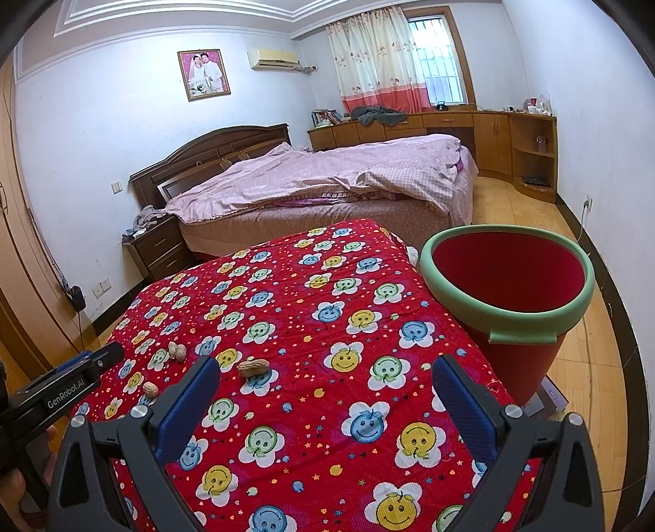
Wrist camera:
Can you see whether pixel <292, 223> or the peanut at <253, 366> is farther from the camera?
Pixel <292, 223>.
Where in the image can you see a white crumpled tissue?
Not visible.
Can you tell how far pixel <445, 101> is from the camera? Give it in centimeters. Round it.
269 cm.
